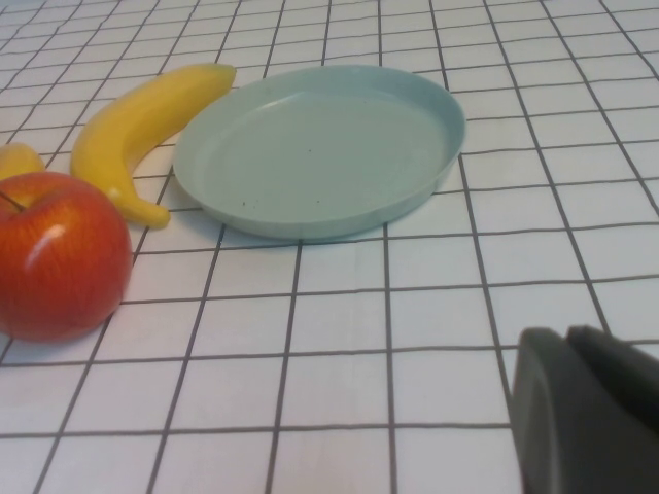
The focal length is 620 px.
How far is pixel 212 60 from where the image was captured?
54.7cm

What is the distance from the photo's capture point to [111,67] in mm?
562

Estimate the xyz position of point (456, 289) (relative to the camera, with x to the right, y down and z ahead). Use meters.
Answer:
(0.064, 0.014, 0.308)

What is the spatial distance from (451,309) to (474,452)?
7.6 centimetres

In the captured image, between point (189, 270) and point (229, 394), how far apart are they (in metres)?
0.09

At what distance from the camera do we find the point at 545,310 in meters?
0.29

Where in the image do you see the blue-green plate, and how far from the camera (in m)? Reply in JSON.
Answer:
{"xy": [319, 154], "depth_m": 0.409}

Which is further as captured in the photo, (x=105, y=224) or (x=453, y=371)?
(x=105, y=224)

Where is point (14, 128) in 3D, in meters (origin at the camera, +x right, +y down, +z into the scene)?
(-0.247, -0.105, 0.498)

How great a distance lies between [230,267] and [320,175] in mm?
89

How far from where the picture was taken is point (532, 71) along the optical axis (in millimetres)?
462

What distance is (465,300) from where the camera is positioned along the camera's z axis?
30.3 centimetres

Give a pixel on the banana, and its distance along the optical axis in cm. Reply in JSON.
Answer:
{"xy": [134, 128], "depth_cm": 41.5}

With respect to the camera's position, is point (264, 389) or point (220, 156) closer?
point (264, 389)

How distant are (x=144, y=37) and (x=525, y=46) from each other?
1.158 feet

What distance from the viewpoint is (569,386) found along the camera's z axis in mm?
92

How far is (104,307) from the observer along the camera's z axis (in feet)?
1.01

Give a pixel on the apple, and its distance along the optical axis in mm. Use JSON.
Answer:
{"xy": [57, 257], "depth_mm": 282}

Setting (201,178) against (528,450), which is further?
(201,178)

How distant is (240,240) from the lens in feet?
1.18
